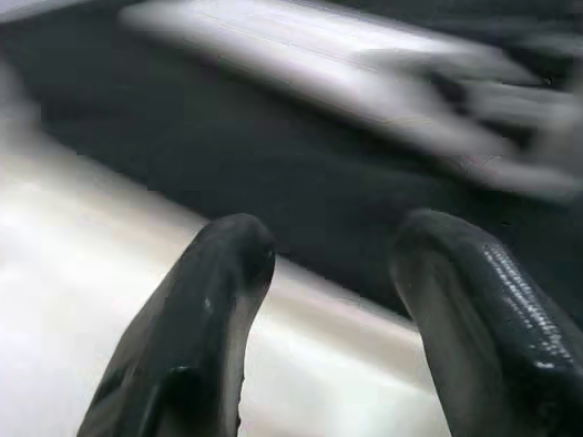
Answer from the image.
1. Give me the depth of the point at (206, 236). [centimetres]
8.3 centimetres.
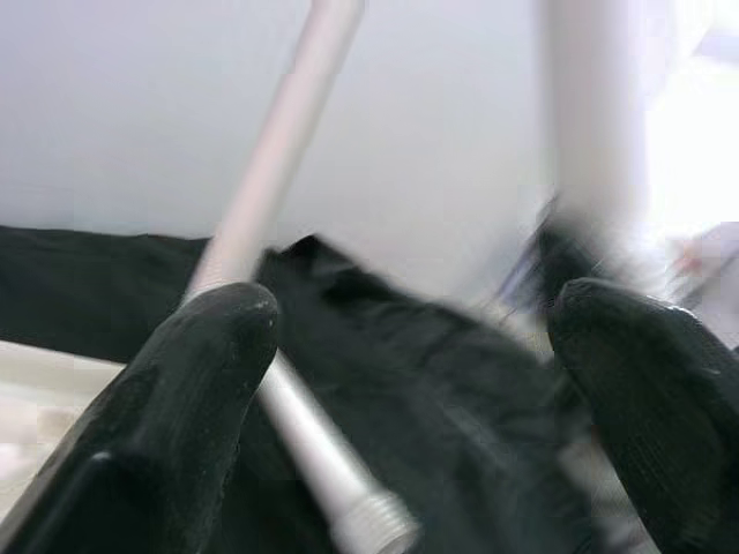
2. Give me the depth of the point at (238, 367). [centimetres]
7.5 centimetres.
